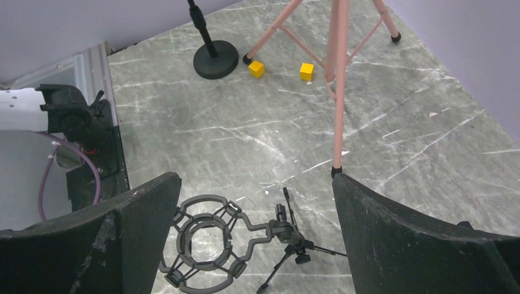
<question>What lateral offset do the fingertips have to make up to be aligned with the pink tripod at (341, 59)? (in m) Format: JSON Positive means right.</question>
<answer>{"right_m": 0.114}</answer>
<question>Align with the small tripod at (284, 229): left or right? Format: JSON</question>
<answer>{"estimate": "right"}</answer>
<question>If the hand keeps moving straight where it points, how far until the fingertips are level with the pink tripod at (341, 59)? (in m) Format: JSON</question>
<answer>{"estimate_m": 0.255}</answer>
